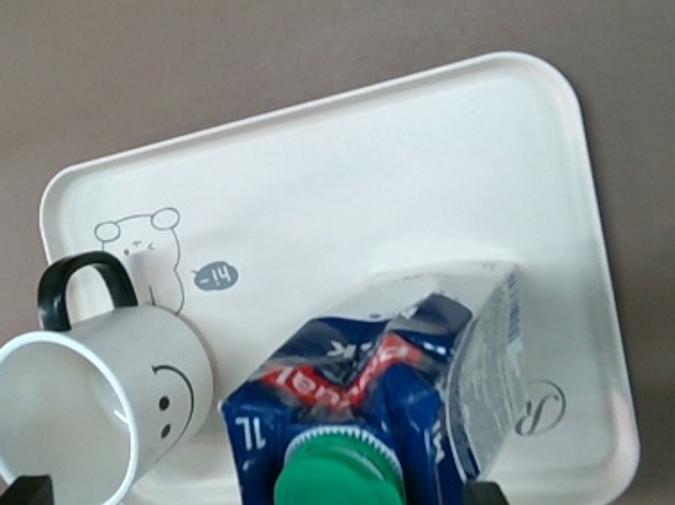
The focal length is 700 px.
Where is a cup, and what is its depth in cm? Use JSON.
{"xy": [88, 400], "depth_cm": 41.6}
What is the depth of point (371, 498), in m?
0.16
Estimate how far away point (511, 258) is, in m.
0.33
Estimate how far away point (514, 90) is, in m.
0.32
